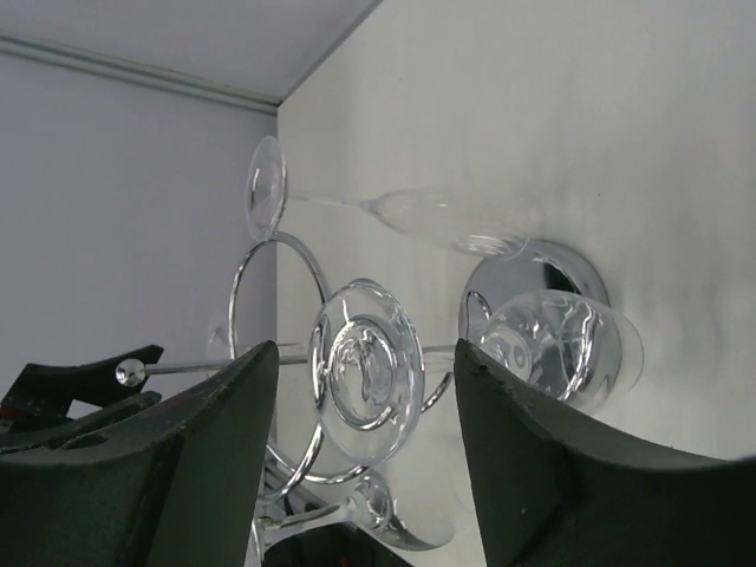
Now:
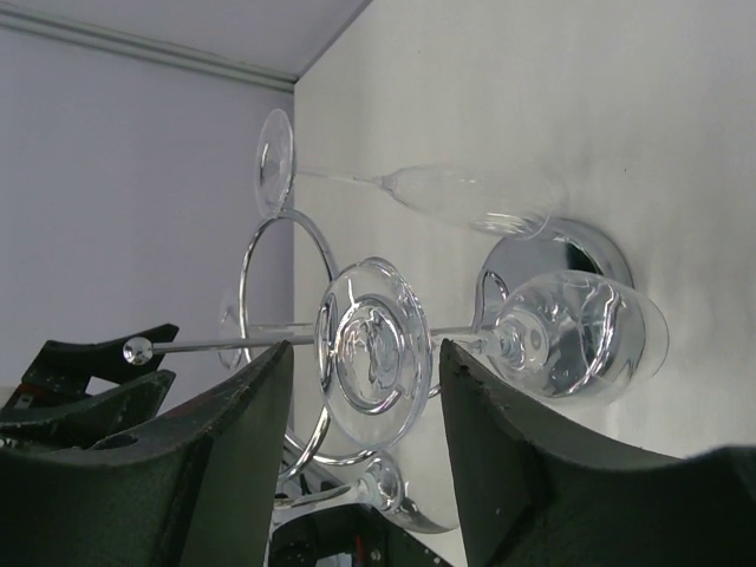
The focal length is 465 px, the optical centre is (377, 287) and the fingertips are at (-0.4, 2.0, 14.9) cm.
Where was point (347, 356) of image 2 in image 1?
[341, 374]
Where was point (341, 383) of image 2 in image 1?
[335, 400]
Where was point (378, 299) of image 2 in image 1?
[371, 319]
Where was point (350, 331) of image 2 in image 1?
[343, 349]
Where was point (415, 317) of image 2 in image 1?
[407, 335]
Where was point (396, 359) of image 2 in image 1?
[389, 377]
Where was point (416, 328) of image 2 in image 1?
[409, 346]
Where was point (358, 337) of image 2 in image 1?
[352, 355]
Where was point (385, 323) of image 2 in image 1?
[378, 342]
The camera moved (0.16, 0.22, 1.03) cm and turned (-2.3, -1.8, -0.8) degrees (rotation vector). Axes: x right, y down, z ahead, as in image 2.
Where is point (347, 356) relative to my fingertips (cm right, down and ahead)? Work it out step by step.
Same point in image 1: (341, 374)
Lens distortion: small
Without the rotation = (341, 374) rotated by (2.3, 1.8, 0.8) degrees = (355, 354)
Parallax in x = 355 - 347 = 8 px, too small to triangulate
Estimated depth: about 18.4 cm
Right of the camera = (x - centre x) * depth / focal length = (347 - 377) * 18.4 / 465 = -1.2 cm
Down from the camera = (y - centre y) * depth / focal length = (356 - 287) * 18.4 / 465 = 2.7 cm
Offset = (right, down, depth) - fingertips = (-1.2, 2.7, 18.4) - (-0.4, 2.0, 14.9) = (-0.8, 0.7, 3.5) cm
Between the fingers? no
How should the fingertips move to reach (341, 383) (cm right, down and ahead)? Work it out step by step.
Same point in image 1: (335, 400)
Lens distortion: small
Without the rotation = (335, 400) rotated by (2.3, 1.8, 0.8) degrees = (349, 380)
Parallax in x = 349 - 341 = 8 px, too small to triangulate
Estimated depth: about 18.7 cm
Right of the camera = (x - centre x) * depth / focal length = (341 - 377) * 18.7 / 465 = -1.4 cm
Down from the camera = (y - centre y) * depth / focal length = (383 - 287) * 18.7 / 465 = 3.9 cm
Offset = (right, down, depth) - fingertips = (-1.4, 3.9, 18.7) - (-0.4, 2.0, 14.9) = (-1.0, 1.9, 3.8) cm
Between the fingers? no
